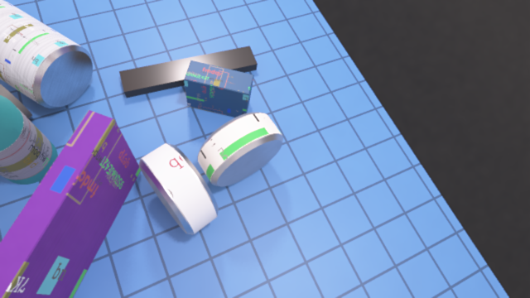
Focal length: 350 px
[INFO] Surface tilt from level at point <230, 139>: 20°
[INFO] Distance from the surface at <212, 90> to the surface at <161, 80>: 0.08 meters
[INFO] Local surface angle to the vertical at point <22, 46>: 78°
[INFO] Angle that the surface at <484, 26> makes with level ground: 90°
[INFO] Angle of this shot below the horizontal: 64°
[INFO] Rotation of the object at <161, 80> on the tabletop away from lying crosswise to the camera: 20°
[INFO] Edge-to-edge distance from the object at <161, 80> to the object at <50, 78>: 0.03 meters
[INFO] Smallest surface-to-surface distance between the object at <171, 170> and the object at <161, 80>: 0.10 meters
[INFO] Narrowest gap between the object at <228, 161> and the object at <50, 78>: 0.16 meters
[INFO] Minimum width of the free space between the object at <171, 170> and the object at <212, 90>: 0.07 meters
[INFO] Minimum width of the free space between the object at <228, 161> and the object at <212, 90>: 0.03 meters
